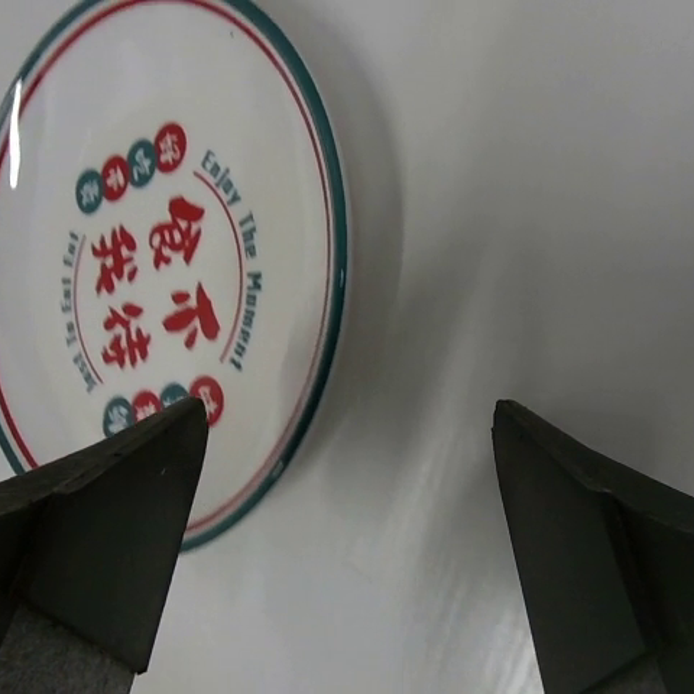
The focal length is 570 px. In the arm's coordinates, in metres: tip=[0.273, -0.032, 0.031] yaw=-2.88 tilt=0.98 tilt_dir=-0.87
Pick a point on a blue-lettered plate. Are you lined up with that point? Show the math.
Blue-lettered plate: pixel (159, 239)
Going straight down, the gripper lands at: (386, 407)
Error right in the picture ≈ -0.095 m
Error up in the picture ≈ 0.056 m
Picture right, in the arm's axes = (cos(yaw), sin(yaw)) = (cos(-2.88), sin(-2.88)) = (-0.966, -0.259)
Picture up, in the arm's axes = (-sin(yaw), cos(yaw)) = (0.259, -0.966)
Move = error right × picture right + error up × picture up = -0.095 × (-0.966, -0.259) + 0.056 × (0.259, -0.966) = (0.106, -0.029) m
Target = tip + move = (0.273, -0.032) + (0.106, -0.029) = (0.379, -0.061) m
Distance to move = √(0.106² + (-0.029)²) = 0.110 m
Lined up (within 0.02 m)? 0.110 ≥ 0.02, so no
